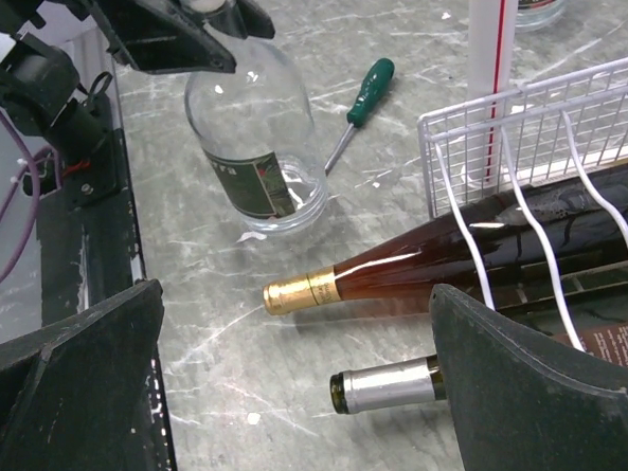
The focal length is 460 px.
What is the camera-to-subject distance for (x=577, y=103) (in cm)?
29.3

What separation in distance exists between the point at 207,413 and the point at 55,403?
322mm

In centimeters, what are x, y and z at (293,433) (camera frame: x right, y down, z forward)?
(-1.6, 15.6, 36.0)

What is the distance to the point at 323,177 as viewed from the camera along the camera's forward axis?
39.4cm

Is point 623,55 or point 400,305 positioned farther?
point 623,55

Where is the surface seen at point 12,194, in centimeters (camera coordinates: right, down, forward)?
(-39.8, -5.4, 59.9)

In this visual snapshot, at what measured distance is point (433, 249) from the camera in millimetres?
341

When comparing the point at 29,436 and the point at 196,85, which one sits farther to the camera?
the point at 196,85

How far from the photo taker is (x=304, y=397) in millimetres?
372

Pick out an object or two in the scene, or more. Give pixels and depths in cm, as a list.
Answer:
- green-handled screwdriver [363, 103]: 49.5 cm

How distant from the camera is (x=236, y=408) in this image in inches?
15.06

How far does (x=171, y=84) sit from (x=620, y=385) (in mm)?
665

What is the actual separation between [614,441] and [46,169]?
0.678 metres

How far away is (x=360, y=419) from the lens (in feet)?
1.156

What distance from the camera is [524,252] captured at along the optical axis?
0.319 meters

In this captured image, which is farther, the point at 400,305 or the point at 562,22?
the point at 562,22

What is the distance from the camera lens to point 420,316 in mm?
381

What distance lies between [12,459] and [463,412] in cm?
9.8
